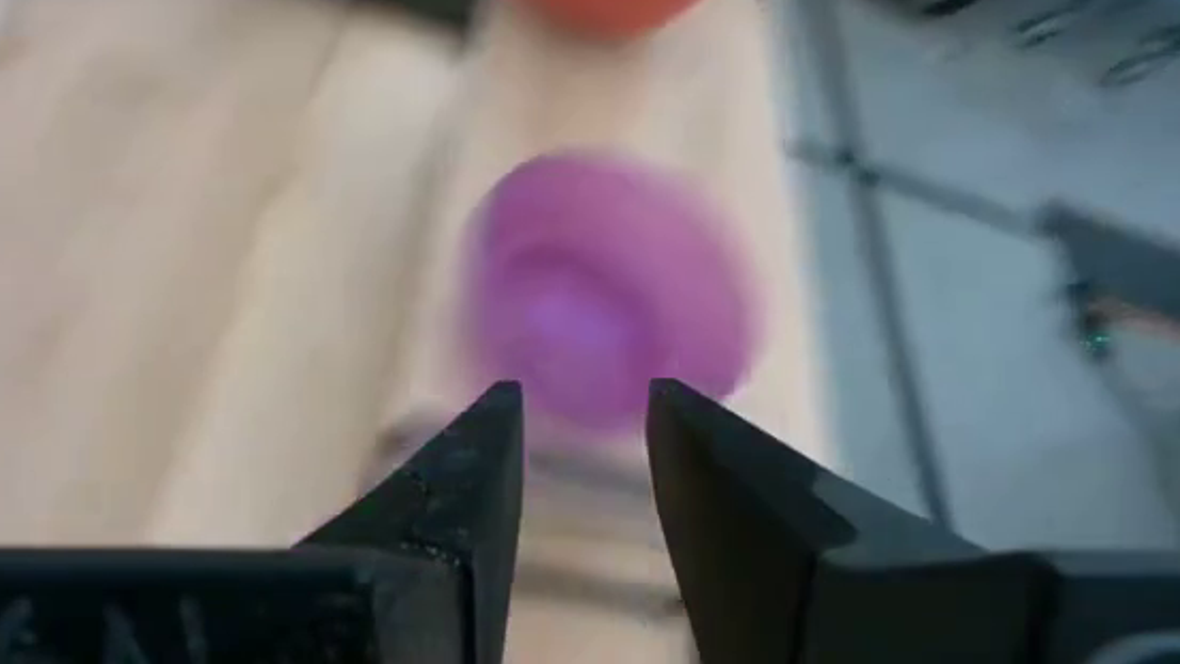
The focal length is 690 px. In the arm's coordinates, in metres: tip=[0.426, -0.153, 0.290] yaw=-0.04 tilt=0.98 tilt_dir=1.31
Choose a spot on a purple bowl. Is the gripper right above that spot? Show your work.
Purple bowl: at (609, 317)
Spot straight below the gripper: (347, 637)
Gap right in the image ≈ 0.076 m
Gap up in the image ≈ 0.109 m
Image right, in the arm's axes = (cos(yaw), sin(yaw)) = (cos(-0.04), sin(-0.04)) = (0.999, -0.040)
Image up, in the arm's axes = (-sin(yaw), cos(yaw)) = (0.040, 0.999)
Move = gap right · image right + gap up · image up = 0.076 · (0.999, -0.040) + 0.109 · (0.040, 0.999) = (0.080, 0.106) m
Target = tip + move = (0.426, -0.153) + (0.080, 0.106) = (0.506, -0.047) m
Length of the move = √(0.080² + 0.106²) = 0.133 m
Lined up (within 0.02 m)? 0.133 ≥ 0.02, so no
